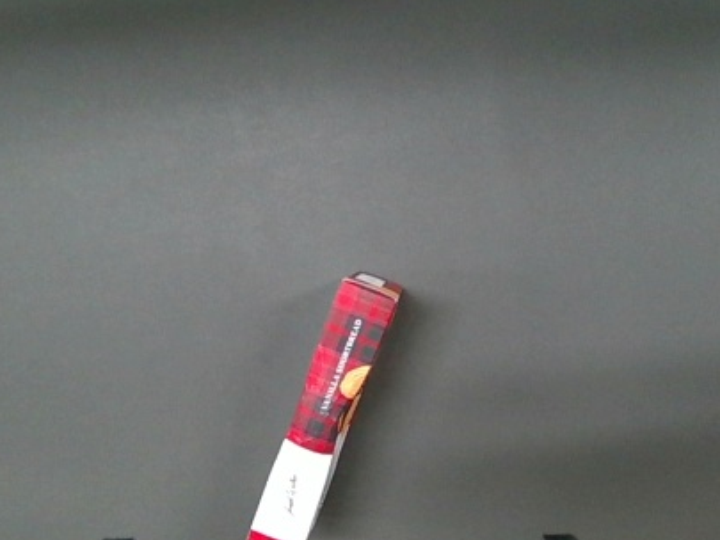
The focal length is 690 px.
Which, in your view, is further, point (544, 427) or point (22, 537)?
point (22, 537)

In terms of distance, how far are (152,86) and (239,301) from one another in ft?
0.600

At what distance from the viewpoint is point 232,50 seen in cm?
55.6

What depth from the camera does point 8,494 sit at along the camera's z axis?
0.584 metres

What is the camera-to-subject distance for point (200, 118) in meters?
0.560

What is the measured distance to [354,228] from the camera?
1.812 feet

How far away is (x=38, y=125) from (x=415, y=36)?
0.308 metres

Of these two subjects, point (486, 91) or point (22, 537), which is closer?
point (486, 91)

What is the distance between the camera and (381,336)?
47.7 centimetres

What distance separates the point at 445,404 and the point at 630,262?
18.5 centimetres

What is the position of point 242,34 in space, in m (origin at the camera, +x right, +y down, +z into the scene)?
(-0.091, -0.182, 0.554)

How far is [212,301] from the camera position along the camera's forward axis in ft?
1.851

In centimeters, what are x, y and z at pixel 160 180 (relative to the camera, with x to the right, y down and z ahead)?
(-15.9, -7.1, 56.4)

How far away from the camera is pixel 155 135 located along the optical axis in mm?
563

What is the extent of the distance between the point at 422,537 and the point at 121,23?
0.479 meters

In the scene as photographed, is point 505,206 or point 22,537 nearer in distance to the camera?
point 505,206

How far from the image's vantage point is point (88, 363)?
22.61 inches

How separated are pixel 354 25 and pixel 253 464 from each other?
362 millimetres

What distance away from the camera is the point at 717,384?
0.535 metres

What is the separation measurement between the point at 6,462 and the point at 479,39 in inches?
20.49

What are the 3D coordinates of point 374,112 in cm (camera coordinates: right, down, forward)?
(1.2, -12.2, 54.9)
